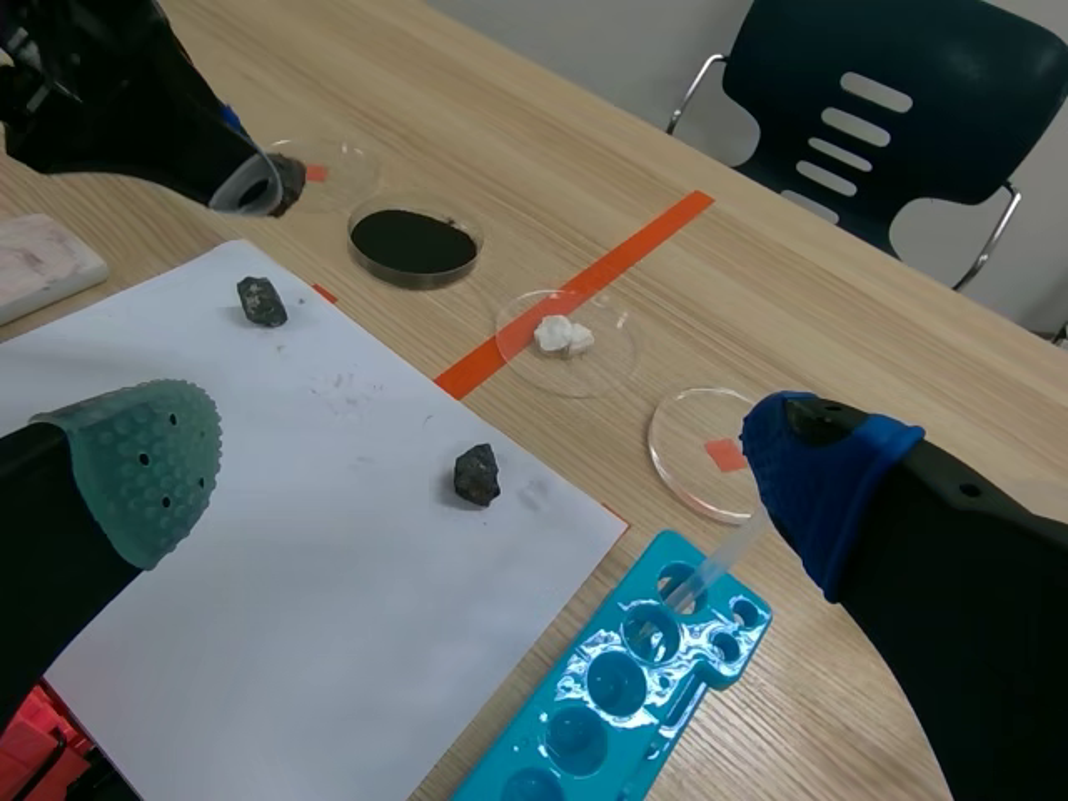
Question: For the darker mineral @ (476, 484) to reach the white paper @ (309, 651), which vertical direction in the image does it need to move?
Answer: down

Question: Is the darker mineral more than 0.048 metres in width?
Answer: no

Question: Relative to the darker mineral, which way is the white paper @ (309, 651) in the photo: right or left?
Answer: left

